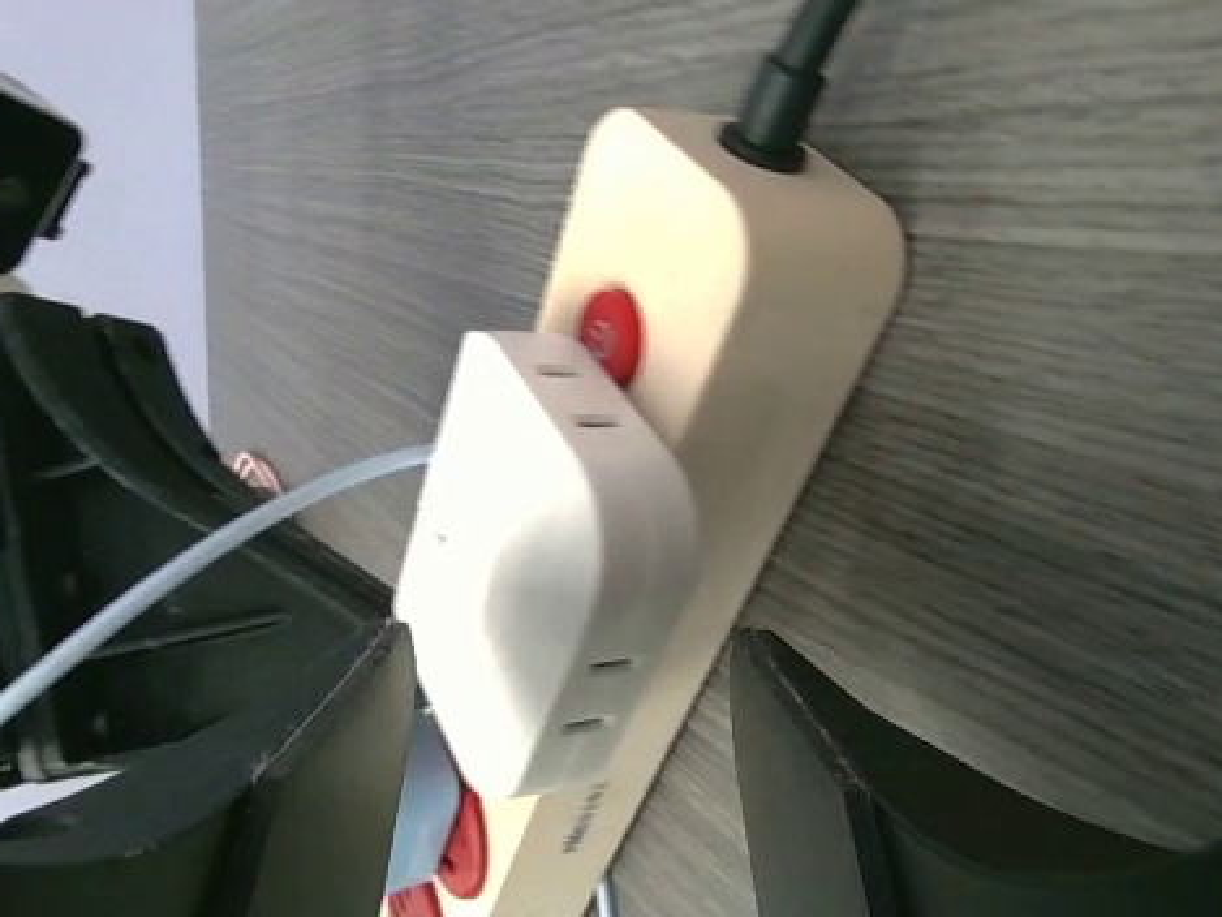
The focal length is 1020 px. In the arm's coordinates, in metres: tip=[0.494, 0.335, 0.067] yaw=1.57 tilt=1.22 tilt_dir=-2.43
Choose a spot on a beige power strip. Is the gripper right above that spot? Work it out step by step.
Beige power strip: pixel (759, 274)
Going straight down, the gripper lands at: (568, 642)
Error right in the image: about 0.026 m
Error up in the image: about 0.051 m
Image right, in the arm's axes = (cos(yaw), sin(yaw)) = (cos(1.57), sin(1.57)) = (0.001, 1.000)
Image up, in the arm's axes = (-sin(yaw), cos(yaw)) = (-1.000, 0.001)
Move = error right * image right + error up * image up = 0.026 * (0.001, 1.000) + 0.051 * (-1.000, 0.001) = (-0.051, 0.026) m
Goal = tip + move = (0.494, 0.335) + (-0.051, 0.026) = (0.443, 0.361) m
Length of the move = sqrt((-0.051)^2 + 0.026^2) = 0.057 m
Lined up (within 0.02 m)? 0.057 >= 0.02, so no
